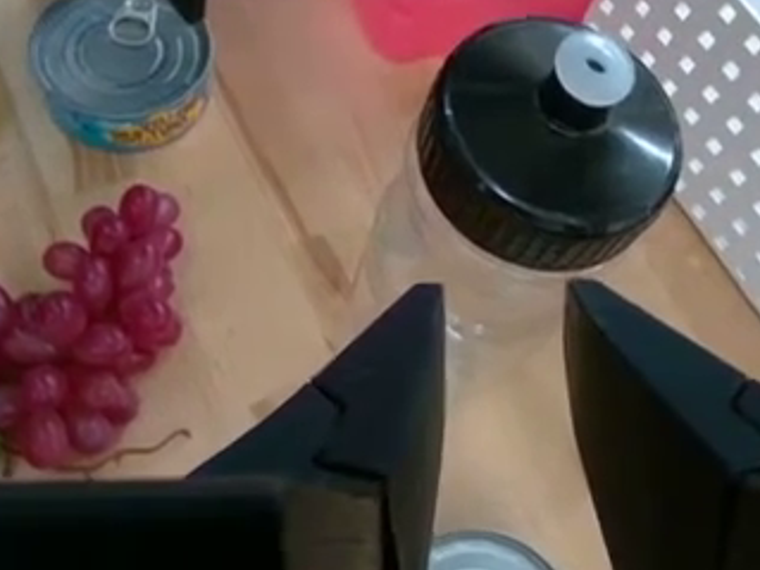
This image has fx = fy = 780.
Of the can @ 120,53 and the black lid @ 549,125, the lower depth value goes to the black lid.
